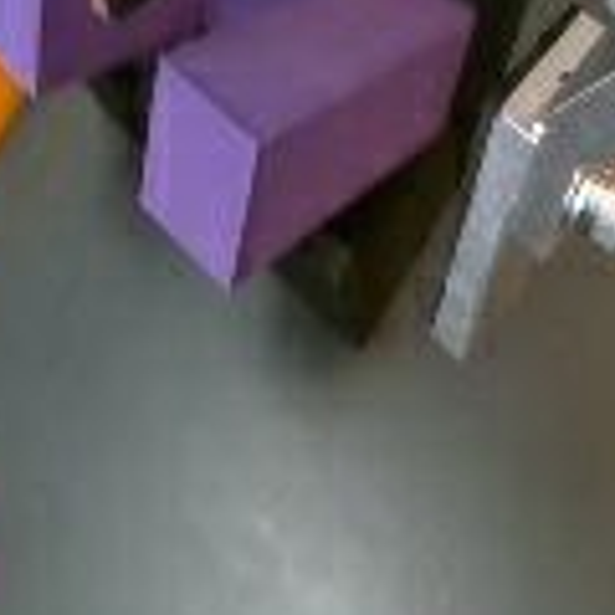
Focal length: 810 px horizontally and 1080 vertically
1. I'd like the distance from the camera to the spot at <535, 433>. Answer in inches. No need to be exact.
9 in
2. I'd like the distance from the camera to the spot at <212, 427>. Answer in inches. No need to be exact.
10 in
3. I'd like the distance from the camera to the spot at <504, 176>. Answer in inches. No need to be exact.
4 in
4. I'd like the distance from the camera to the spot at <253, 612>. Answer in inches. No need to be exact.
9 in
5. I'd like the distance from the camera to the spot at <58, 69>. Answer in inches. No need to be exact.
8 in
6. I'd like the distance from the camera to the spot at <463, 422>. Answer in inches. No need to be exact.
9 in
